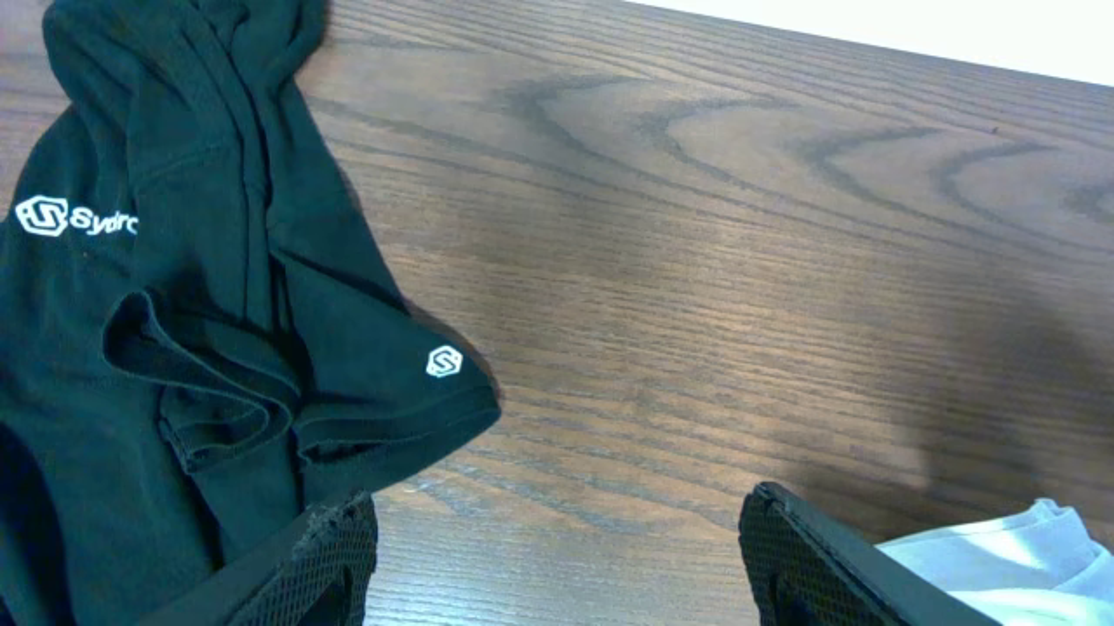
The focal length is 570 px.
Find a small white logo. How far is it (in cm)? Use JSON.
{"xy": [44, 216], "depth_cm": 29.5}
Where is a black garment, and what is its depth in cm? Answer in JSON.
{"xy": [230, 385], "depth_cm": 26.0}
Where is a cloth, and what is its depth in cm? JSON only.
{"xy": [1019, 564], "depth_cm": 27.9}
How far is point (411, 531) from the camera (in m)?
0.288
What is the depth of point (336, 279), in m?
0.306
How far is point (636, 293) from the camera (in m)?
0.338
